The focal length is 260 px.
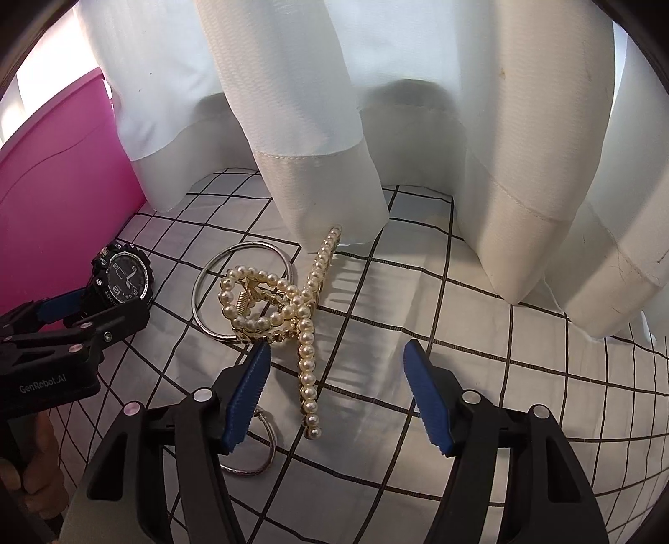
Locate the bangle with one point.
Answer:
(205, 289)

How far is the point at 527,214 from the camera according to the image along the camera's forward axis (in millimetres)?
83

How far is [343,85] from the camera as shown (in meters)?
0.084

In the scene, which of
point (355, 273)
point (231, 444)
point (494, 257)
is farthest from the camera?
point (355, 273)

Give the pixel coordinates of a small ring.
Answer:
(255, 460)

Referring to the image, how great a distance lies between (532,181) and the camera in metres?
0.072

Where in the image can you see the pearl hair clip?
(305, 318)

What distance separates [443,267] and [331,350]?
82 mm

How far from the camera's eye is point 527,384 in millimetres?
104

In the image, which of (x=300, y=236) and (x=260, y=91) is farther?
(x=300, y=236)

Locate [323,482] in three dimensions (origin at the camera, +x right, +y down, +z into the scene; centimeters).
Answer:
(-0.6, 9.0, 9.2)

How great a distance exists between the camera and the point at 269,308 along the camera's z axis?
144 mm

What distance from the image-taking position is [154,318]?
150 mm

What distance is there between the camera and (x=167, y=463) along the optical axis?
96 mm

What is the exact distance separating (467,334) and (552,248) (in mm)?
64

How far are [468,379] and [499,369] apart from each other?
0.020 metres

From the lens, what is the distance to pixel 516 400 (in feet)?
0.330

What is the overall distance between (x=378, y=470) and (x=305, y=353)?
6.5 cm

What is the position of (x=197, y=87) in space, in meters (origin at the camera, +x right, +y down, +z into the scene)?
(-0.135, -0.192, 0.168)

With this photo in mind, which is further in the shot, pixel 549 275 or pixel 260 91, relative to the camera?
pixel 549 275
